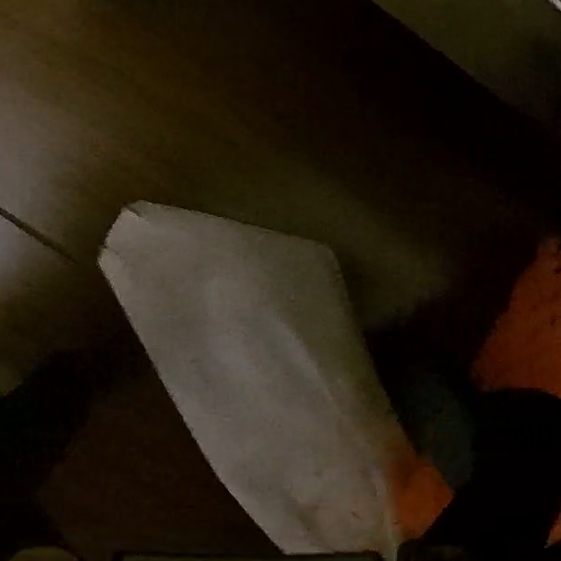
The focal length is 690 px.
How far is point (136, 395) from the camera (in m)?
0.186
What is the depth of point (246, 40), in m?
0.188
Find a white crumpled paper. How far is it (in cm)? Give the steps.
Location: (254, 375)
Opposite edges: (185, 424), (359, 330)
Apparent size = √((359 − 185)² + (424 − 330)²) = 198 px
Real size ≈ 4.9 cm
Distance = focal length × real size / apparent size = 690 × 4.9 / 198 = 17.1 cm
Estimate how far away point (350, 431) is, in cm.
15.4
